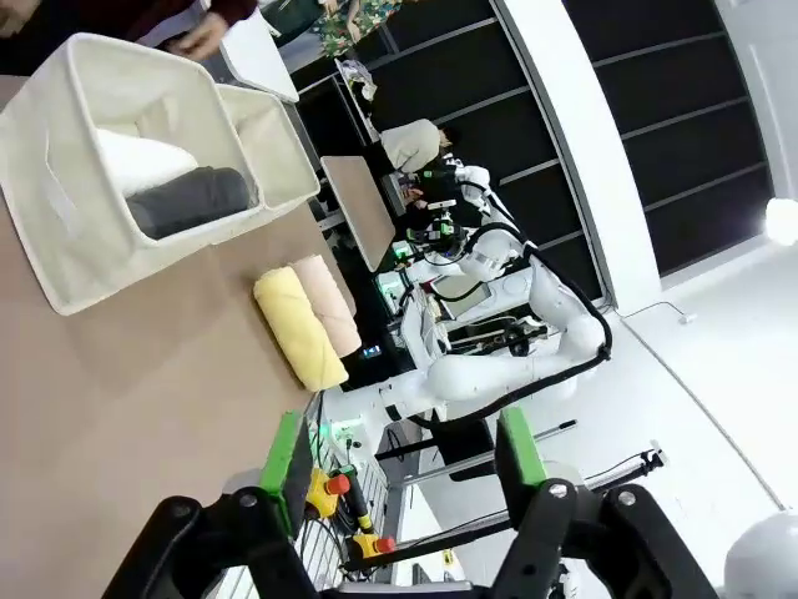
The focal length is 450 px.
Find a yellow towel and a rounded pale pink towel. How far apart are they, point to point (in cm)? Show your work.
Yellow towel: pixel (281, 298), depth ≈ 70.2 cm
Rounded pale pink towel: pixel (331, 308), depth ≈ 88.0 cm
Difference across the image ≈ 5.7 cm
Depth difference = 88.0 − 70.2 = 17.8 cm
Total distance = √(difference across the image² + depth difference²) = √(5.7² + 17.8²) = 18.7 cm
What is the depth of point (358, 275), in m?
2.105
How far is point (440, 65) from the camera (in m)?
3.702
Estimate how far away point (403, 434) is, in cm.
349.8
